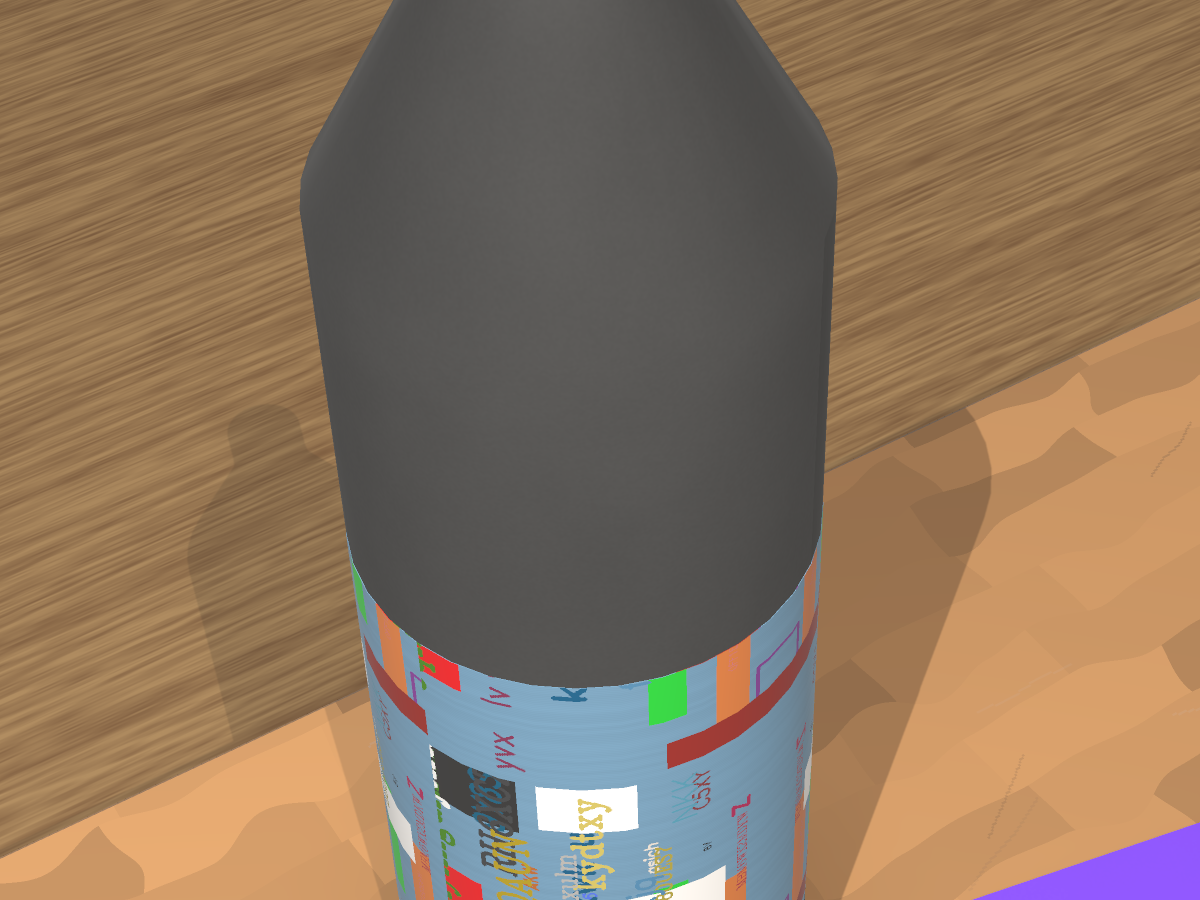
> What's the depth to the spot at 954,543? [cm] Reply in plain English.
The spot at 954,543 lies at roughly 69cm from the camera.
> What's the depth to the spot at 844,11? [cm] Reply in plain English.
The spot at 844,11 lies at roughly 205cm from the camera.
> What's the depth to the spot at 14,236? [cm] Reply in plain English.
The spot at 14,236 lies at roughly 189cm from the camera.
> What's the depth to the spot at 788,861? [cm] Reply in plain English.
The spot at 788,861 lies at roughly 53cm from the camera.
> What's the depth to the spot at 628,891? [cm] Reply in plain English.
The spot at 628,891 lies at roughly 50cm from the camera.
> What's the depth to the spot at 581,798? [cm] Reply in plain English.
The spot at 581,798 lies at roughly 48cm from the camera.
> need distance the spot at 581,798 to the spot at 14,236
[cm] Reply in plain English.
In the real scene, the spot at 581,798 and the spot at 14,236 are separated by 149cm, point to point.
